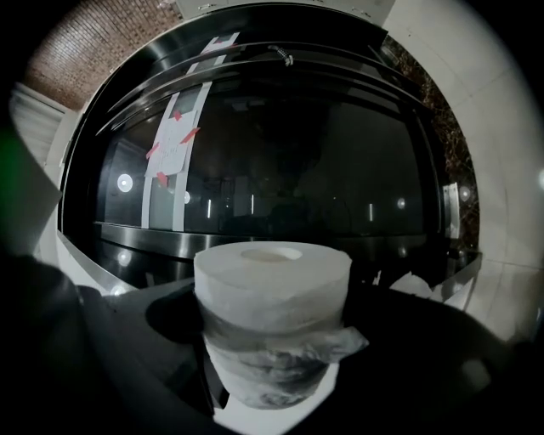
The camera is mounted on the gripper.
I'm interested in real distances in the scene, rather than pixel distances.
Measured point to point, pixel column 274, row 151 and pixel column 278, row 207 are 18.3 cm apart.
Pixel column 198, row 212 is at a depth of 39.7 cm.
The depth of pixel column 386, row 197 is 35.6 cm.
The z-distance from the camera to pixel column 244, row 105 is 39.7 cm.
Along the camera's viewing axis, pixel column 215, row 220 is 39.2 cm out.
